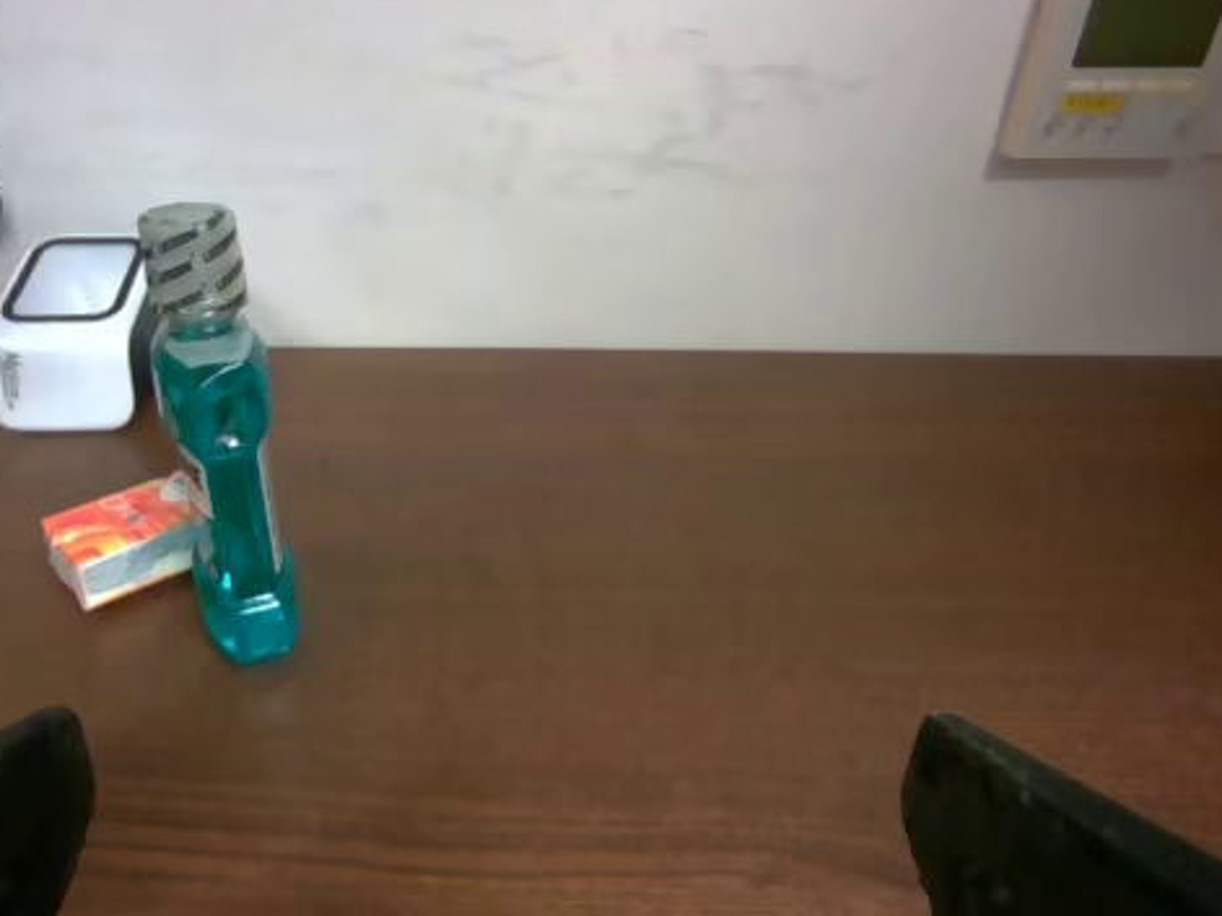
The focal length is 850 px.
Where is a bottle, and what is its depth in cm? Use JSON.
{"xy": [208, 354], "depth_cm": 27.9}
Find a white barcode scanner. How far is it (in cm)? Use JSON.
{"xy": [71, 323], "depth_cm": 49.6}
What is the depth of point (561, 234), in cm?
59.1
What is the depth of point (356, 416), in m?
0.531
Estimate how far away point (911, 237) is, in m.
0.584
